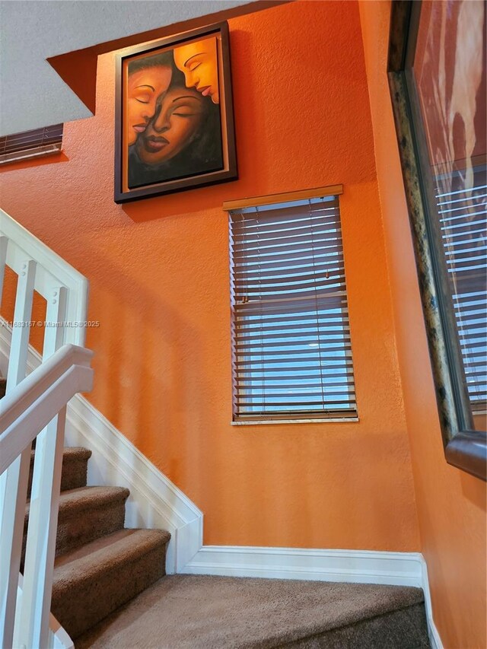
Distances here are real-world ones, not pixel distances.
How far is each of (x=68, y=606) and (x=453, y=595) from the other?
1.11 metres

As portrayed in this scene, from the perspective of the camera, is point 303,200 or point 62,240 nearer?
point 303,200

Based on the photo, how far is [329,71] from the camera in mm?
2127

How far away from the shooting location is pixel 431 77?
0.80 meters

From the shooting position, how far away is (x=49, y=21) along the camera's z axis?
1183 mm

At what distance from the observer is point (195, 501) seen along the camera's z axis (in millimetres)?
1878

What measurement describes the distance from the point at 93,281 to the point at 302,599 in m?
1.84

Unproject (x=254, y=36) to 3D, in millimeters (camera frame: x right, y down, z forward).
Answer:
(62, -1628, 2279)

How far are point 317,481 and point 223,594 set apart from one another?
1.89ft

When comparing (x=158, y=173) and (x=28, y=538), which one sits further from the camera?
(x=158, y=173)

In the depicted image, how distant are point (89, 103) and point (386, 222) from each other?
1288 mm

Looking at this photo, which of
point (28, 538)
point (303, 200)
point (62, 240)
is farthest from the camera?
point (62, 240)

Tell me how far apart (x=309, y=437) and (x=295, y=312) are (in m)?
0.59

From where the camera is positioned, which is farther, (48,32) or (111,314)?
(111,314)

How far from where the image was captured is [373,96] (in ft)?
5.86

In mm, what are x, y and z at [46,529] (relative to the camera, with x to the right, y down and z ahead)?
(-544, 568, 1113)

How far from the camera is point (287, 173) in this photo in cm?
209

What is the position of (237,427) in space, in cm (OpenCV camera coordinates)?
(-3, 49, 190)

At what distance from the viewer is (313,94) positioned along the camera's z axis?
213 centimetres

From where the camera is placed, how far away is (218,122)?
2.22 m

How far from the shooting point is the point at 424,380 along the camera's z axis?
1.19 meters

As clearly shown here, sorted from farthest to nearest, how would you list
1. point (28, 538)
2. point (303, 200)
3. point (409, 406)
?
point (303, 200), point (409, 406), point (28, 538)

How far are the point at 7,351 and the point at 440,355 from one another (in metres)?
2.35
